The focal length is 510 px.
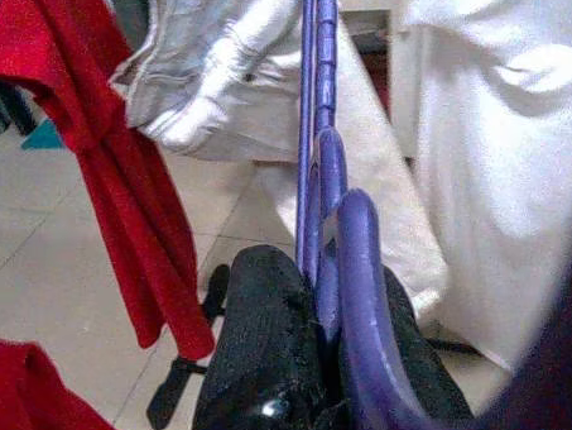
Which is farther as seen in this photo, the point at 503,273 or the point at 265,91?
the point at 503,273

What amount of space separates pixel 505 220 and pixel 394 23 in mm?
249

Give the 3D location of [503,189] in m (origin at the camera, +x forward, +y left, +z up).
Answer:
(0.563, -0.235, 0.028)

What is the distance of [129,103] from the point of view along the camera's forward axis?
510mm

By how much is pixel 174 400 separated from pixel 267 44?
757 mm

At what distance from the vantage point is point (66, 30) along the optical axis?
472 millimetres

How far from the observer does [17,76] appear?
1.405ft

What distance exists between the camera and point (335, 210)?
0.270 ft

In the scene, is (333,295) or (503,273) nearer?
(333,295)

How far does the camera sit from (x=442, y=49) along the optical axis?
0.513m

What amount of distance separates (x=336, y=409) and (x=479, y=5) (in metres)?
0.482

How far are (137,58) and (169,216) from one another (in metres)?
0.259

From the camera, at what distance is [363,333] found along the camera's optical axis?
0.064 metres

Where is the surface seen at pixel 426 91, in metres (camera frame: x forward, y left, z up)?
(0.567, -0.152, 0.133)

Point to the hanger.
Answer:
(318, 182)

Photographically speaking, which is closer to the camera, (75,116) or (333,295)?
(333,295)

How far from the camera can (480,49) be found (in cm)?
48.9

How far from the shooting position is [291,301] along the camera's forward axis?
0.237 feet
